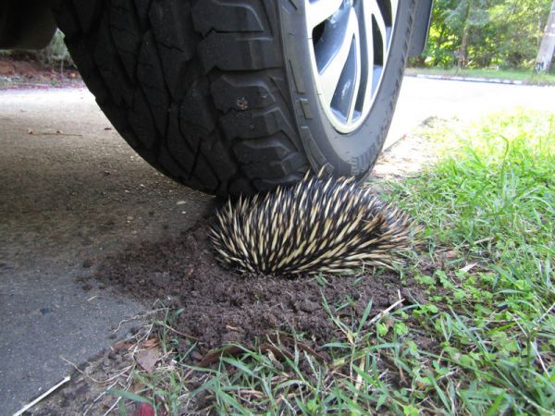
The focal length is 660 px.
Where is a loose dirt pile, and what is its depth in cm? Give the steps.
Position in the image: (241, 297)
Edges: (97, 275), (419, 297)
Span in pixels = √((419 − 97)² + (297 − 275)²) = 323 px
True span ≈ 46.5 cm
Depth = focal length × true span / span in pixels = 660 × 46.5 / 323 = 95.0 cm
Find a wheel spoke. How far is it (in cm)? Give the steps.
Position in the image: (339, 55)
Edges: (324, 100), (353, 10)
Span in pixels = √((353 − 324)² + (100 − 10)²) = 95 px
True span ≈ 15.1 cm
Depth = focal length × true span / span in pixels = 660 × 15.1 / 95 = 104.9 cm
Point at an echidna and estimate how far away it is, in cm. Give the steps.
Position in the image: (311, 229)
Edges: (211, 235), (411, 224)
Span in pixels = √((411 − 211)² + (235 − 224)²) = 200 px
True span ≈ 32.4 cm
Depth = focal length × true span / span in pixels = 660 × 32.4 / 200 = 106.9 cm
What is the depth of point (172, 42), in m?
0.870
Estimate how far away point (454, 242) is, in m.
1.109
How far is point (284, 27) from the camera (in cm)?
89.5
